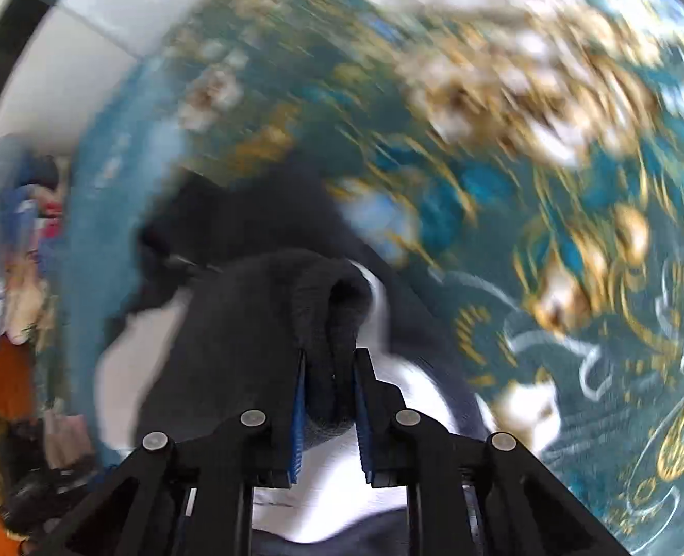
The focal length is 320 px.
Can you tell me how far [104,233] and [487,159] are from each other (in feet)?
2.223

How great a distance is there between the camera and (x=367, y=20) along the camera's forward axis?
31.4 cm

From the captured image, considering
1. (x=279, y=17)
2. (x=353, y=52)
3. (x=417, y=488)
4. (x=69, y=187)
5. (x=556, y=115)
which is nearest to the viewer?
(x=417, y=488)

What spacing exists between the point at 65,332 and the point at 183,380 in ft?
2.207

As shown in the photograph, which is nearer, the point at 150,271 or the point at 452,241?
the point at 452,241

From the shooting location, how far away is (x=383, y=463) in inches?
2.64

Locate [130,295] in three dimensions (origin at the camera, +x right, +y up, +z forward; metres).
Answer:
(-0.320, -0.027, 0.403)

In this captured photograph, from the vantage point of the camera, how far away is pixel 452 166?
8.65 inches

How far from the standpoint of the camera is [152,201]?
43.3 centimetres

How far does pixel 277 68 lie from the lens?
0.367m

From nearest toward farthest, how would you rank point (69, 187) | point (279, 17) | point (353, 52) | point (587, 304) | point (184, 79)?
point (587, 304) < point (353, 52) < point (279, 17) < point (184, 79) < point (69, 187)

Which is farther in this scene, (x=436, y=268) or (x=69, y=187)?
(x=69, y=187)

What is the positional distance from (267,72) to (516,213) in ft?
1.261

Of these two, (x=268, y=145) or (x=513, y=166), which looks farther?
(x=268, y=145)

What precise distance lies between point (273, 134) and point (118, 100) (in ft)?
3.496

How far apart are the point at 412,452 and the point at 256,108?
0.412 meters

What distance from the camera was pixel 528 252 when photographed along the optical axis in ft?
0.592

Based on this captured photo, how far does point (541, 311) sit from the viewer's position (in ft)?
0.553

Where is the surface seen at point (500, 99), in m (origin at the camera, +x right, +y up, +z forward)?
(0.136, 0.149, 0.212)

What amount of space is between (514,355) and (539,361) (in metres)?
0.018

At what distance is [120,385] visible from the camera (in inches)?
9.27

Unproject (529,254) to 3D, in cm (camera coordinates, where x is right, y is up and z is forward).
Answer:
(12.2, 1.5, 18.0)

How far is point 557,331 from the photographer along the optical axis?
161 millimetres
